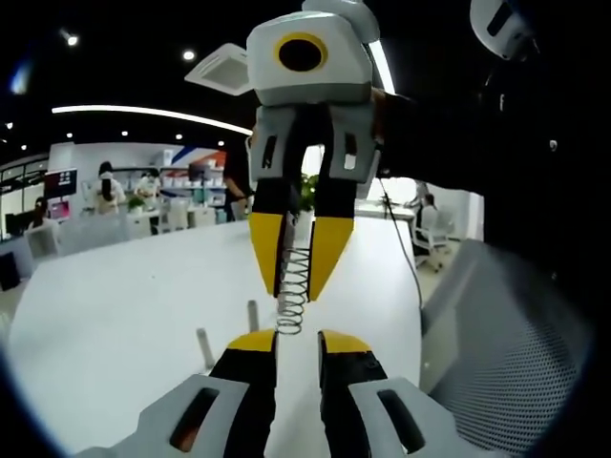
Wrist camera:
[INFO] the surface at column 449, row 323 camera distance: 232 millimetres
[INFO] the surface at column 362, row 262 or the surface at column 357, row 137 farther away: The surface at column 362, row 262
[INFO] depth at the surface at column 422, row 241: 2858 millimetres
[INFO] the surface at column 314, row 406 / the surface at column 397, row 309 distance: 253 millimetres
